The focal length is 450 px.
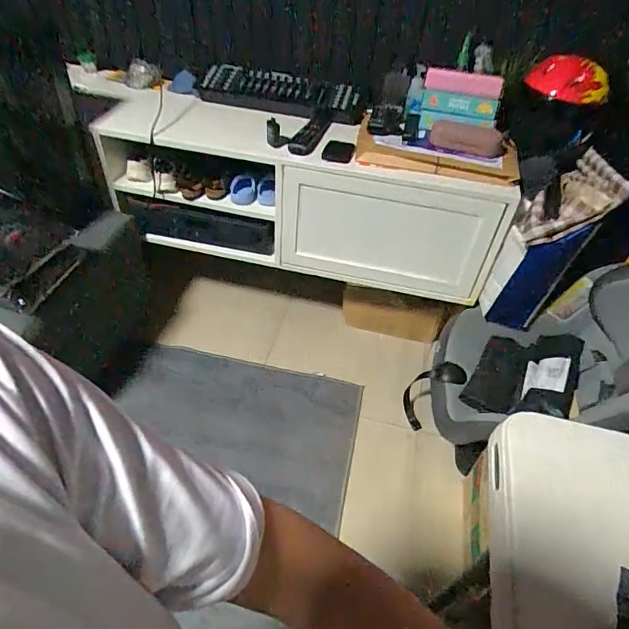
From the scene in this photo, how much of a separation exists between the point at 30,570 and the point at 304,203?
106.8 cm

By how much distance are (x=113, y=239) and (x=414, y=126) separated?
0.917m

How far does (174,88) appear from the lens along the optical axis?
53.61 inches

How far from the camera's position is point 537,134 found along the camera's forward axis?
1.080m

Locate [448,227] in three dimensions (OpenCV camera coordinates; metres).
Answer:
(0.338, -0.218, 1.144)

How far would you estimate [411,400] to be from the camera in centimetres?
133.7

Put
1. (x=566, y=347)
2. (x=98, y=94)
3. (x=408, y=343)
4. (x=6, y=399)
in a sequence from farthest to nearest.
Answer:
(x=408, y=343), (x=98, y=94), (x=566, y=347), (x=6, y=399)

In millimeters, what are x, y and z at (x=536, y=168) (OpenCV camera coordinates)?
(535, -351, 1092)

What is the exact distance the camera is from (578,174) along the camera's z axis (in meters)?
1.098

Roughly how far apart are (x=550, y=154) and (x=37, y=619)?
4.078 feet

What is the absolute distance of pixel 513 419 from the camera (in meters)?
0.505

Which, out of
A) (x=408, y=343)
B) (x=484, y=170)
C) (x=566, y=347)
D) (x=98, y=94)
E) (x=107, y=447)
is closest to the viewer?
(x=107, y=447)

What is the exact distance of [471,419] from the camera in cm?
111.3

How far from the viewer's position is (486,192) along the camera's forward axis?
107.8cm

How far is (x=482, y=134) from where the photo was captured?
1.102m

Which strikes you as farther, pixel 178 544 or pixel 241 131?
pixel 241 131

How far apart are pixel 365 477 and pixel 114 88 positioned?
1366mm

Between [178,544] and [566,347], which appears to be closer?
[178,544]

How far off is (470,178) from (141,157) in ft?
2.778

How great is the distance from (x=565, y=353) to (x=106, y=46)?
5.285 ft

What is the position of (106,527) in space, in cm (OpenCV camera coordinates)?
(-11.2, 11.5, 24.5)

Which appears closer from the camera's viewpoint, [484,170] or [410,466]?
[484,170]

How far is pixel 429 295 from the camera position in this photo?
128.3cm
